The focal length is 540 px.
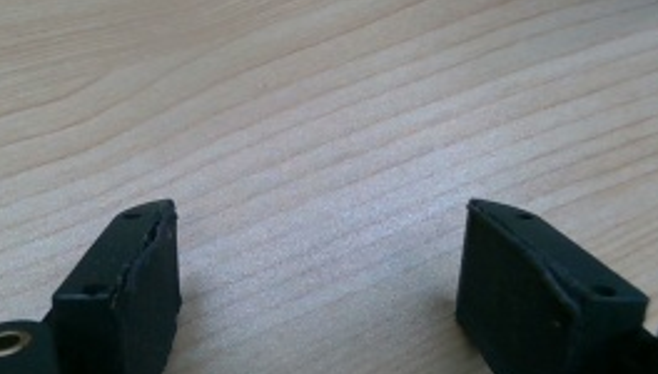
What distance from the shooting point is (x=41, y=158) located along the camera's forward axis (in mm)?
121

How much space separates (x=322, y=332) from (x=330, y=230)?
0.023 m

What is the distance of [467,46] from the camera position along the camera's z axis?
152mm

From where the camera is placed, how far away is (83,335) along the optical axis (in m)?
0.064

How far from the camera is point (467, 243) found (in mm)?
93

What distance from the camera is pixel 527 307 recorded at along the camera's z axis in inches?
3.01

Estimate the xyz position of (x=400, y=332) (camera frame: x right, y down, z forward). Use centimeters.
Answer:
(1.4, 2.9, 10.7)

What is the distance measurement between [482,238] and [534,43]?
0.086 m

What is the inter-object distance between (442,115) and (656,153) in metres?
0.050

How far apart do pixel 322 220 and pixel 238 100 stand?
4.0 centimetres

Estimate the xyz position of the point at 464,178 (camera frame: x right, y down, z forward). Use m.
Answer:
(0.031, -0.002, 0.128)

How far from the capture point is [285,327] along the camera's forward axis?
4.15 inches

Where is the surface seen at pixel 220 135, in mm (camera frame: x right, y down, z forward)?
(-26, -12, 129)

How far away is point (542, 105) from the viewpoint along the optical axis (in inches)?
5.61

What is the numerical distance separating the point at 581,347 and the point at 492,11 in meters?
0.117

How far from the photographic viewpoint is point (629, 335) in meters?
0.067

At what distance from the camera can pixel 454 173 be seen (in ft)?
0.423

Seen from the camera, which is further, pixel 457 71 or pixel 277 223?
pixel 457 71

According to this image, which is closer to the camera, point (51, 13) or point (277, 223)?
point (277, 223)

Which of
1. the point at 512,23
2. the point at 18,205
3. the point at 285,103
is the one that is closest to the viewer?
the point at 18,205

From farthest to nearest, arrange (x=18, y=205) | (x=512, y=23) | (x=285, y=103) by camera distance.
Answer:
1. (x=512, y=23)
2. (x=285, y=103)
3. (x=18, y=205)

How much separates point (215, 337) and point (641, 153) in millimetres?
108
